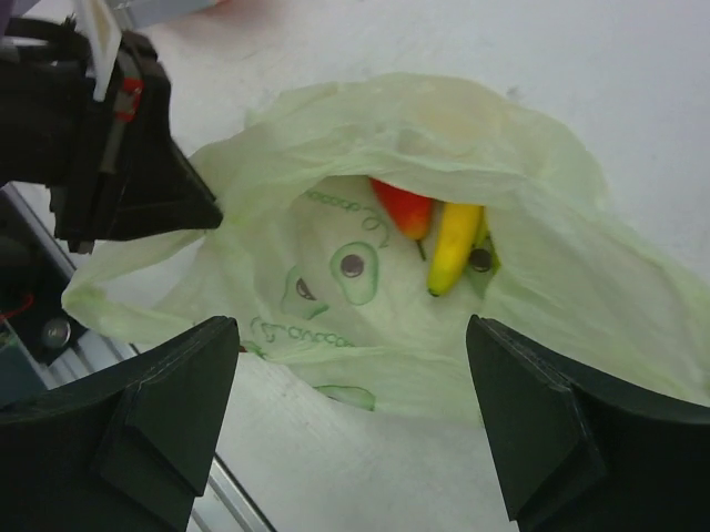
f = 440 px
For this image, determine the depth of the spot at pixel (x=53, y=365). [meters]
0.429 m.
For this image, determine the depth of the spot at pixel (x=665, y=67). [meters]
0.420 m.
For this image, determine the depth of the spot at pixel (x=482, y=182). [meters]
0.283 m.
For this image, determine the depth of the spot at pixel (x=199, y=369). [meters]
0.113 m.
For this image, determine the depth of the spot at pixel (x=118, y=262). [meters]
0.301 m.
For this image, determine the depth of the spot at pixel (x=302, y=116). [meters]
0.298 m.
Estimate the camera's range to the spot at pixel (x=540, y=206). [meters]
0.275 m.
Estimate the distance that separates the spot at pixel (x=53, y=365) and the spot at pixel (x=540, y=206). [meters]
0.464 m.
